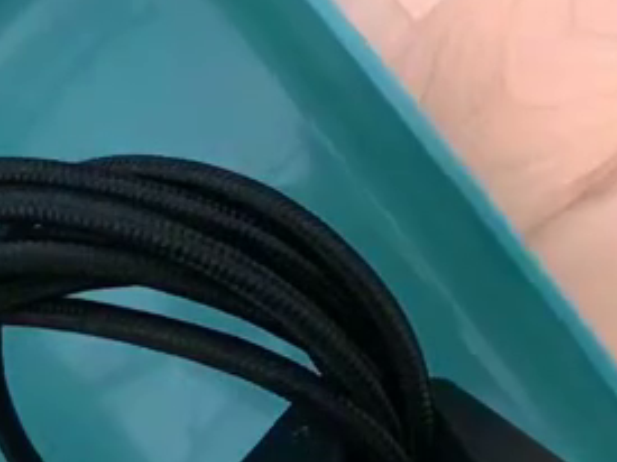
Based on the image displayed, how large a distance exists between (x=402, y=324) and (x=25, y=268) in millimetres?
45

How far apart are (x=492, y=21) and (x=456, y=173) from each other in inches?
2.34

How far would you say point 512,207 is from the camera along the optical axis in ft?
0.49

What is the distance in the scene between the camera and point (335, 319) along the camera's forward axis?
88mm

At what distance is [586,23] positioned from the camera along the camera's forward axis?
14.6 cm

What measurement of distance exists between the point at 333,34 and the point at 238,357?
50 millimetres

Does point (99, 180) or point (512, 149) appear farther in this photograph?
point (512, 149)

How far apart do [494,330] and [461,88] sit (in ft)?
0.16

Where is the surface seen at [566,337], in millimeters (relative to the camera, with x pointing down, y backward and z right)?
(16, -105, 38)

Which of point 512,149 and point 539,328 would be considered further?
point 512,149

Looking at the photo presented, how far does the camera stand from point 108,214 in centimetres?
8.2

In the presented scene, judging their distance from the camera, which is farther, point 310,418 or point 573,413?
point 573,413

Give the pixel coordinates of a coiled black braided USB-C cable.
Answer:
(88, 315)

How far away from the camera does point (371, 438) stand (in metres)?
0.08

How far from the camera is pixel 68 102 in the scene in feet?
0.53

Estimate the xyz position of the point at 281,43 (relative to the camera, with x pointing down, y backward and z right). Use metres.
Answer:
(-0.037, -0.150, -0.005)

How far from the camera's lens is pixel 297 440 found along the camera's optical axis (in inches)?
3.20

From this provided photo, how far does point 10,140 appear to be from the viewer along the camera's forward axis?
162mm
